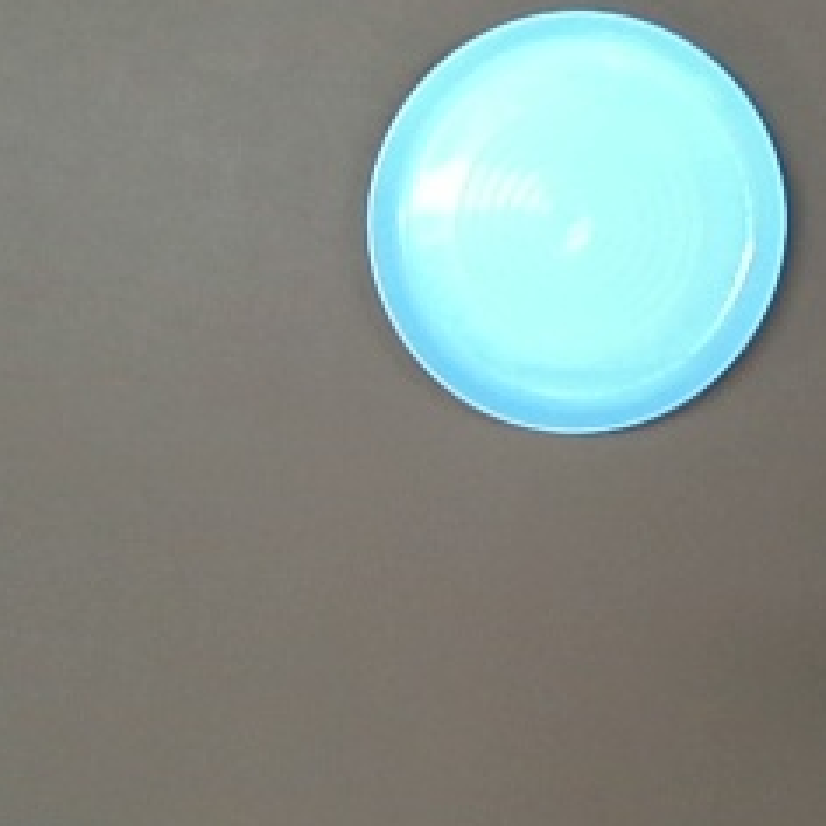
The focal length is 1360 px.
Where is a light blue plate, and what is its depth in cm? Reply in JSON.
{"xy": [575, 201], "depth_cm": 61.2}
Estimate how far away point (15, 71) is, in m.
0.639
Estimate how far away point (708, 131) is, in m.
0.600
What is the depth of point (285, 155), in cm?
63.0
